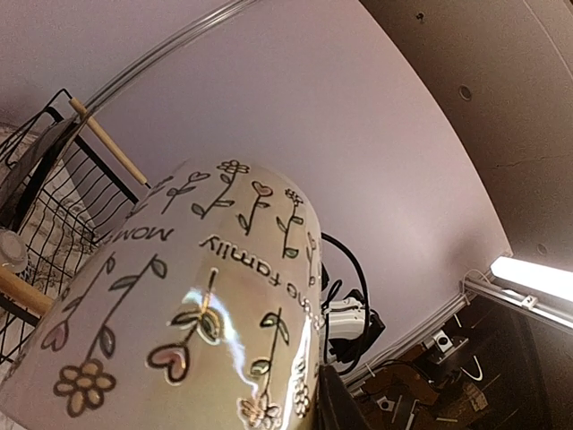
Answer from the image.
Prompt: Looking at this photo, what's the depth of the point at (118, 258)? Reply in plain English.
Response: The z-distance from the camera to the point at (118, 258) is 0.066 m.

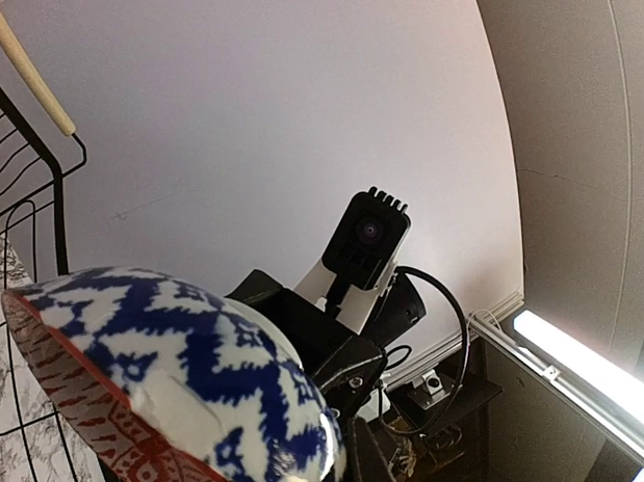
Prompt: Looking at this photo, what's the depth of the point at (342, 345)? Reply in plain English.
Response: The z-distance from the camera to the point at (342, 345) is 0.168 m.

